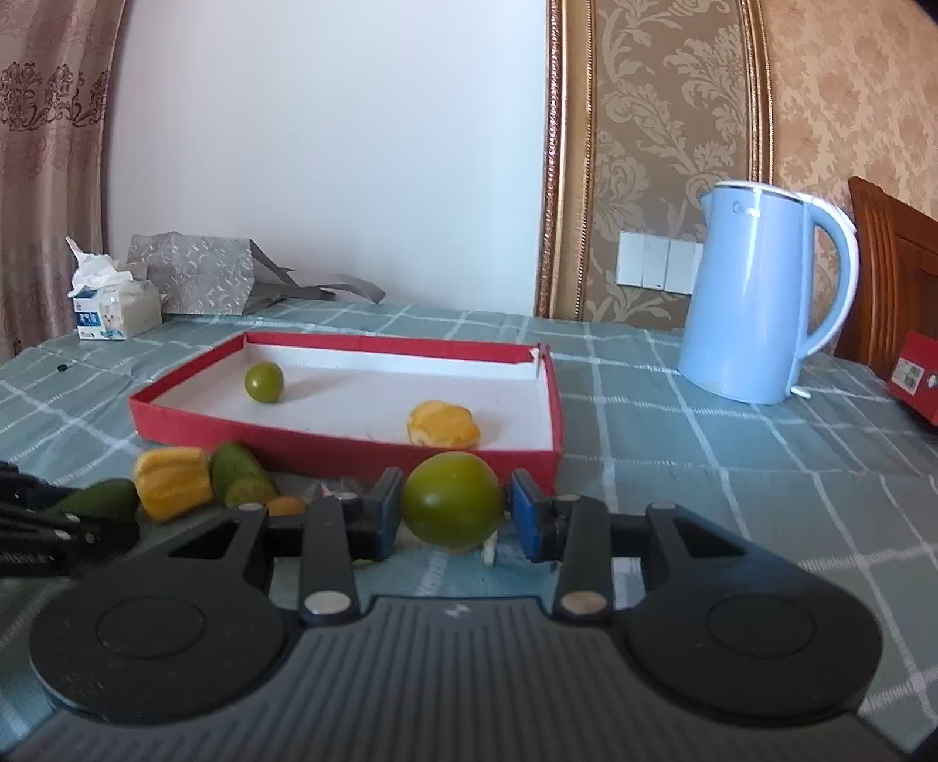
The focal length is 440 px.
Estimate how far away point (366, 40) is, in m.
0.703
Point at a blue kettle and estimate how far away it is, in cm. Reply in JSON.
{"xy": [747, 342], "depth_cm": 38.6}
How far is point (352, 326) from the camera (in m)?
0.583
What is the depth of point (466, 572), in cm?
19.9
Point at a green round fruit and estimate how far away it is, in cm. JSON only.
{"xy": [451, 498], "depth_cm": 12.2}
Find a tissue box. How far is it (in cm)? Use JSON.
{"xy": [112, 313], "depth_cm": 48.8}
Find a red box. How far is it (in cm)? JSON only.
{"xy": [470, 368], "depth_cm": 41.7}
